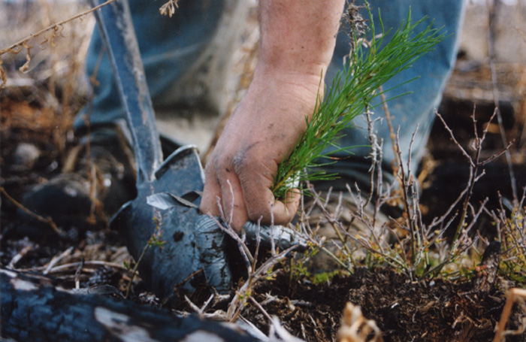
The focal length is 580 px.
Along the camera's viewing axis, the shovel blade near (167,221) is five hundred forty-two millimetres out.
